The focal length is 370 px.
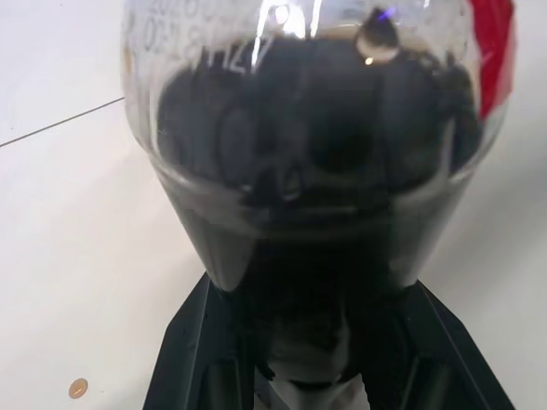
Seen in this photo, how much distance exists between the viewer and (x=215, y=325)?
65mm

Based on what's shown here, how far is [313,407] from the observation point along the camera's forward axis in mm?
83

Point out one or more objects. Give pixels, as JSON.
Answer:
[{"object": "drink", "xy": [316, 171]}]

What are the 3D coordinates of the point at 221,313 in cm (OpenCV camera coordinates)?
(-1.0, 2.0, 6.8)

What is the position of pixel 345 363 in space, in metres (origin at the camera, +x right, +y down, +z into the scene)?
(0.014, 0.032, 0.073)

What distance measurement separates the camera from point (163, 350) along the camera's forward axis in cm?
6.3

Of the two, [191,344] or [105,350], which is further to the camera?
[105,350]

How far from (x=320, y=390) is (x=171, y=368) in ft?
0.115

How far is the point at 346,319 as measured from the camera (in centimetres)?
6.5

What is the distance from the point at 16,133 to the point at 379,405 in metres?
0.270

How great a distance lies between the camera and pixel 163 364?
0.060 meters

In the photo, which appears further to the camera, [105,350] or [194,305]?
[105,350]

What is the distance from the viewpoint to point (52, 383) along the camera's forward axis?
13.1 cm

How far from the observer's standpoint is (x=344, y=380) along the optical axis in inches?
3.06

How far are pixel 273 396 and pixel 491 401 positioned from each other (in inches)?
1.79

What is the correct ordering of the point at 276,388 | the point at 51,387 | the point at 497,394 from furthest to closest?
1. the point at 51,387
2. the point at 276,388
3. the point at 497,394

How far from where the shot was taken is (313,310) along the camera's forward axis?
0.204ft
